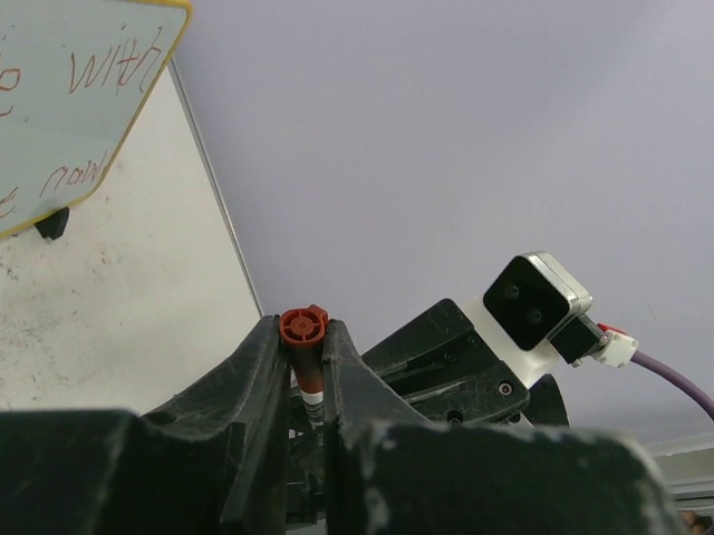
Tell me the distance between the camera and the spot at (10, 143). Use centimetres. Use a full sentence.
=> The depth of the spot at (10, 143) is 28.4 cm.
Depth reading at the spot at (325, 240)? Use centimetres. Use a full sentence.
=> Measured from the camera, the spot at (325, 240) is 76.2 cm away.
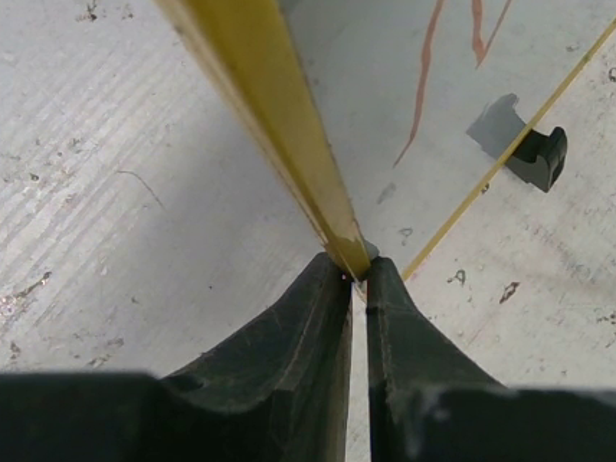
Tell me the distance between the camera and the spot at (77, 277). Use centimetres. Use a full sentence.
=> The depth of the spot at (77, 277) is 21.2 cm.
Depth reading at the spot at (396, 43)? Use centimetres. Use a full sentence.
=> Measured from the camera, the spot at (396, 43) is 22.9 cm away.
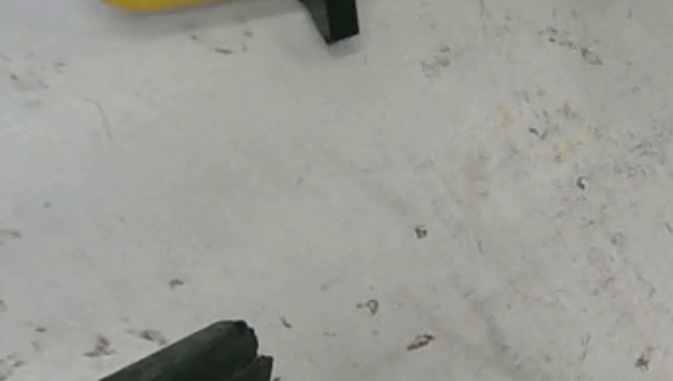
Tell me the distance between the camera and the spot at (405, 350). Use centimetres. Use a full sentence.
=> The depth of the spot at (405, 350) is 32.9 cm.
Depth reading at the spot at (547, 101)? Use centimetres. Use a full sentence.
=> Measured from the camera, the spot at (547, 101) is 37.6 cm away.
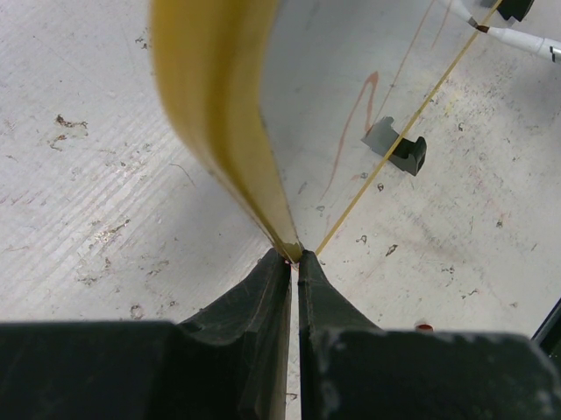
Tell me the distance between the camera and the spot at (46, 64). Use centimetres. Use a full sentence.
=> The depth of the spot at (46, 64) is 20.1 cm.
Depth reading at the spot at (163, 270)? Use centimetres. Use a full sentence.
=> Measured from the camera, the spot at (163, 270) is 22.3 cm away.
